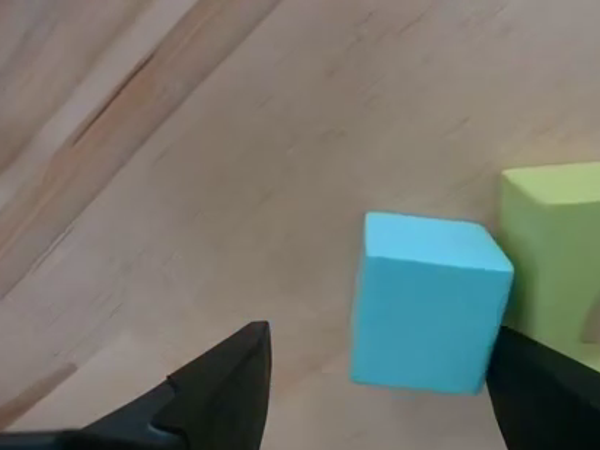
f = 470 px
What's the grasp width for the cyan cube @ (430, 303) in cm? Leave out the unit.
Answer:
3.0
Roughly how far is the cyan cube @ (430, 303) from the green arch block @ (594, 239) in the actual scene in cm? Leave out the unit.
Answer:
3.4
